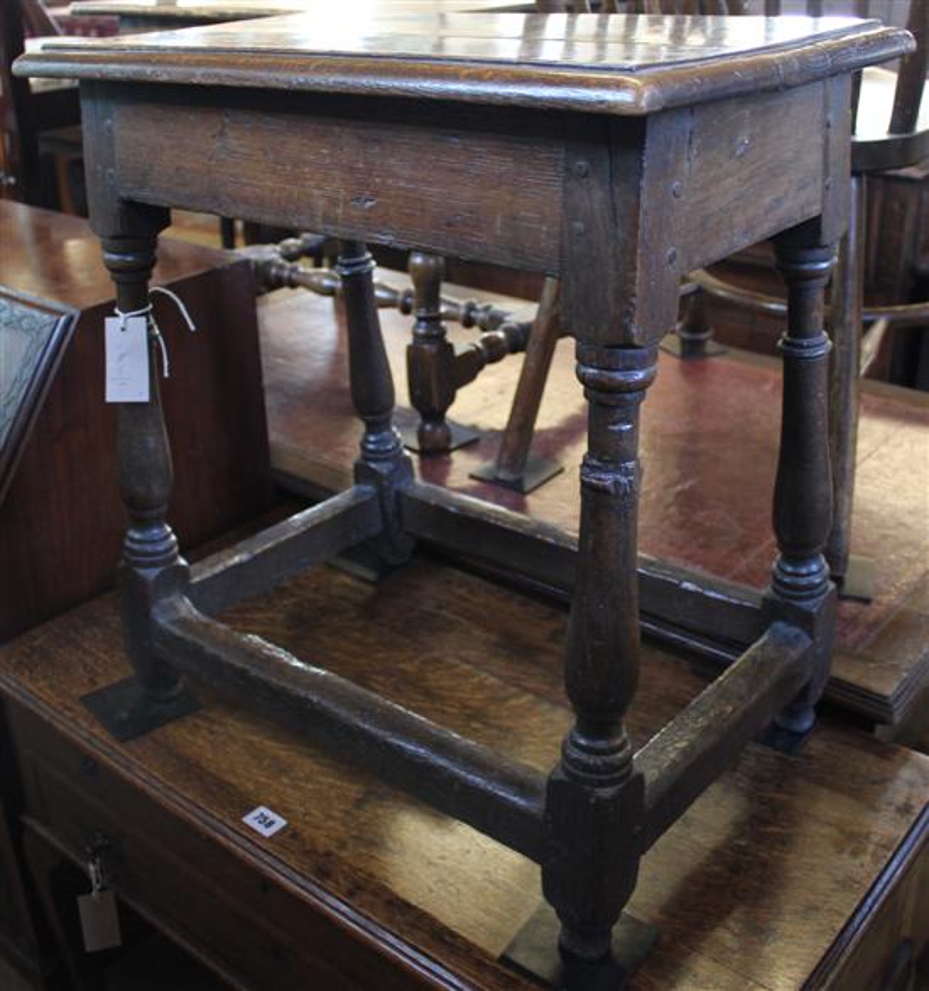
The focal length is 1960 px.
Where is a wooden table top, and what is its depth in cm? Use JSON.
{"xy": [490, 59], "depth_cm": 100.8}
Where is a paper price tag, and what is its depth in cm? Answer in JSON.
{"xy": [127, 358], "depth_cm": 126.8}
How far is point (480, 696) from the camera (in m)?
1.397
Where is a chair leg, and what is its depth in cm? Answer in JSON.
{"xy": [847, 402], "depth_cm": 141.8}
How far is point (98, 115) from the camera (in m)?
1.219
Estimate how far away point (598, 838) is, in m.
1.091
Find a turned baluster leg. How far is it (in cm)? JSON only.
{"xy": [598, 669], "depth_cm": 106.5}
